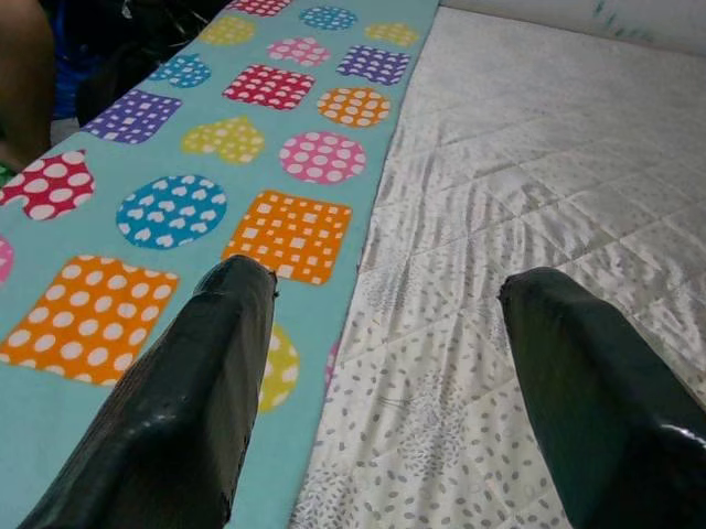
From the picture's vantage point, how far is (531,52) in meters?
1.027

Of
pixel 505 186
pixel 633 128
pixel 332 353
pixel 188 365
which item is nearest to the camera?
pixel 188 365

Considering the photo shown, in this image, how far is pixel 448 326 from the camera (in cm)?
50.1

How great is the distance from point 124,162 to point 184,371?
26.14 inches

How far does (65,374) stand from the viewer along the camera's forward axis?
42.3 cm

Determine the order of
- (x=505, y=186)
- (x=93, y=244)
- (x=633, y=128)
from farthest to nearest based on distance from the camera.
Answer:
(x=633, y=128) → (x=505, y=186) → (x=93, y=244)

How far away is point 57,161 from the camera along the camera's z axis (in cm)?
61.5

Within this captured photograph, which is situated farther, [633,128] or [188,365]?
[633,128]

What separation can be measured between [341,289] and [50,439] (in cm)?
30.1

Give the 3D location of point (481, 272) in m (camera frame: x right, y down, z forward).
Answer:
(0.159, 0.013, 0.559)

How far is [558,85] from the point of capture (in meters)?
0.929

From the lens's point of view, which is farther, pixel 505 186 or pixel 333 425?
pixel 505 186

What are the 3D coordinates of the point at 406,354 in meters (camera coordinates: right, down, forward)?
(0.056, 0.097, 0.474)

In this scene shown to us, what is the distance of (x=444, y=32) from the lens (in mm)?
1054

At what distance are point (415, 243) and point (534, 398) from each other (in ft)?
1.642

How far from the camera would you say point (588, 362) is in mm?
68

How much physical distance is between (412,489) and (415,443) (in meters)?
0.040

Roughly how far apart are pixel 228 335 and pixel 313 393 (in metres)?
0.379

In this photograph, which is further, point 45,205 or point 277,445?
point 45,205

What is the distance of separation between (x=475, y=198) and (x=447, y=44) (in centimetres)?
53.3

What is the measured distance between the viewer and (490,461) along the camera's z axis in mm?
408

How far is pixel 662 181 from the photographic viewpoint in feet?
2.393

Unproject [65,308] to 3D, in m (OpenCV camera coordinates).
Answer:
(-0.299, 0.047, 0.470)
